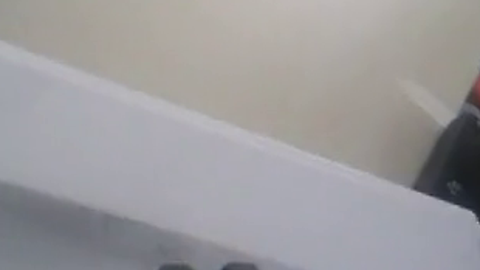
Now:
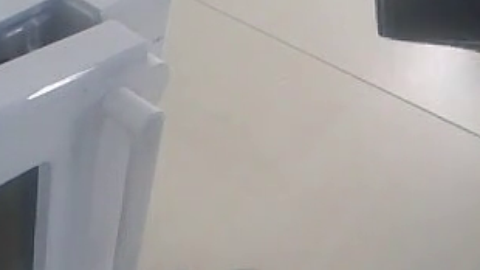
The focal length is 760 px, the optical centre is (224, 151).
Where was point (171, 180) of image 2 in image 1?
out of view
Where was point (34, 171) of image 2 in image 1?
out of view
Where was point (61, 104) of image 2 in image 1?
out of view
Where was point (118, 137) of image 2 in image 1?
out of view
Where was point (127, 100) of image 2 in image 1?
out of view
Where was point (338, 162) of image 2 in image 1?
out of view
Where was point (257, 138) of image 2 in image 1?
out of view
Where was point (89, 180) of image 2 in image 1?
out of view
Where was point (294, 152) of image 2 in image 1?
out of view
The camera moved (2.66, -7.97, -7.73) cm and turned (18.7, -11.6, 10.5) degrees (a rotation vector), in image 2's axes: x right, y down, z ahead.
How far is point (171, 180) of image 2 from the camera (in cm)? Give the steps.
Match in image 1: out of view, so can't triangulate
Depth ≈ 71.4 cm
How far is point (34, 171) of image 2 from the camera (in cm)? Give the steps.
Match in image 1: out of view, so can't triangulate
Depth ≈ 41.1 cm
